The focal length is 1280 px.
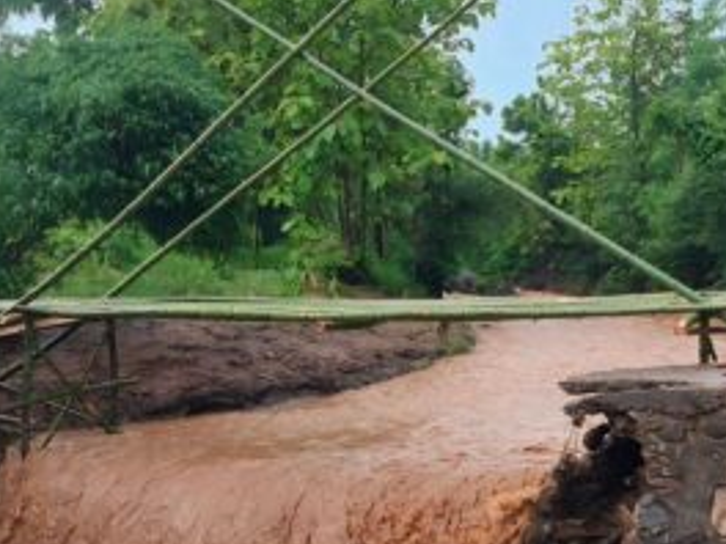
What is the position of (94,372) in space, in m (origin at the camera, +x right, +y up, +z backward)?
(-3.00, -1.13, -14.51)

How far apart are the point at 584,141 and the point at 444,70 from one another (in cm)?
1446

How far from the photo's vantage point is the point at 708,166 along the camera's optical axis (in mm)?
24403

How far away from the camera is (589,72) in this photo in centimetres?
3569

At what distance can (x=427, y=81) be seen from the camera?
69.7 ft

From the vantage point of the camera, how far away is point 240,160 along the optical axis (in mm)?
17232

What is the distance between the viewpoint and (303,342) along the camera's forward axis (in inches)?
644

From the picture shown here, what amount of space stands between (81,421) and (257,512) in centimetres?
406

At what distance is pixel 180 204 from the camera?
16907mm

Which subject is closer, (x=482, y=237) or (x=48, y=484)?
(x=48, y=484)

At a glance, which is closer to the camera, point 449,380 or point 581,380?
point 581,380

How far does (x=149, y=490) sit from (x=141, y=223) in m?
6.46

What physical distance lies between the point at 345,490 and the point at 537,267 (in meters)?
25.9

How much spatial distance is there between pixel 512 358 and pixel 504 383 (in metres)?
2.37

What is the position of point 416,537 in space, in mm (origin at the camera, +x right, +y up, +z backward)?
(392, -1938, -9274)

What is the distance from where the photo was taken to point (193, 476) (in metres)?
11.5

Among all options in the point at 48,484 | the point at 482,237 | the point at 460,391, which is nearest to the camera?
the point at 48,484

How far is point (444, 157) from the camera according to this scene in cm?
2034

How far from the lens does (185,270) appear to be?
1836 centimetres

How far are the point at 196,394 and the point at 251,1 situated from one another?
25.4 ft

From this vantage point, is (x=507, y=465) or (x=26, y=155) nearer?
(x=507, y=465)

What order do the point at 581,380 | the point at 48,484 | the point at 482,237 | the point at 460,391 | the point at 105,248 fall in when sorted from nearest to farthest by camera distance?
the point at 581,380 → the point at 48,484 → the point at 460,391 → the point at 105,248 → the point at 482,237

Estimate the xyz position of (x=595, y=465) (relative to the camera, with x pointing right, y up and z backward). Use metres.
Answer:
(1.11, -0.93, -6.05)
